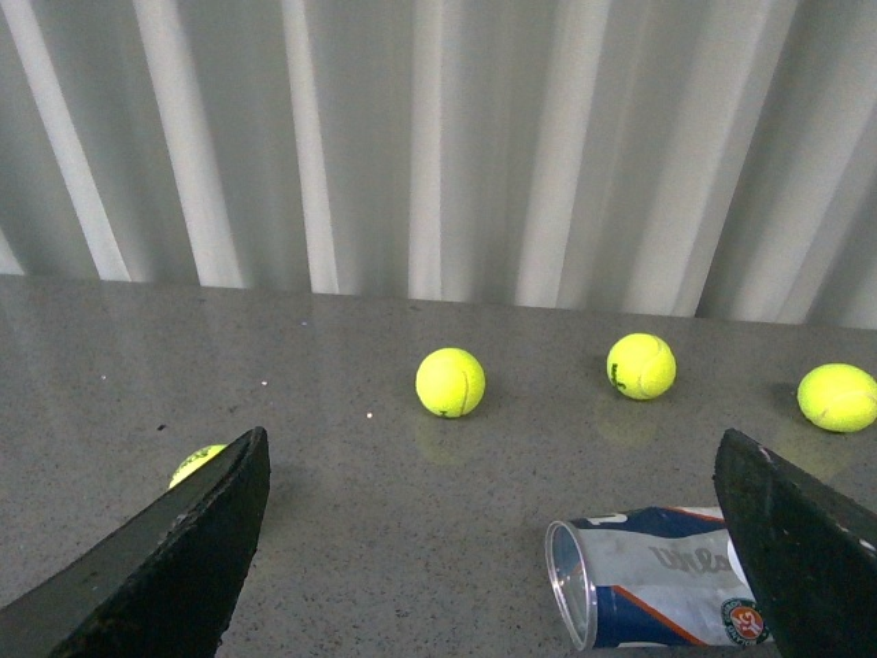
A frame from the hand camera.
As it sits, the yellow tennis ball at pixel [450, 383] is six centimetres tall.
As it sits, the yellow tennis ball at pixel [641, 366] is six centimetres tall.
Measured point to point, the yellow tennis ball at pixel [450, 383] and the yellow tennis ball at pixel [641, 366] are twenty centimetres apart.
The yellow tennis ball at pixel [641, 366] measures seven centimetres across.
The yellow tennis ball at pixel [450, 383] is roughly six centimetres across.
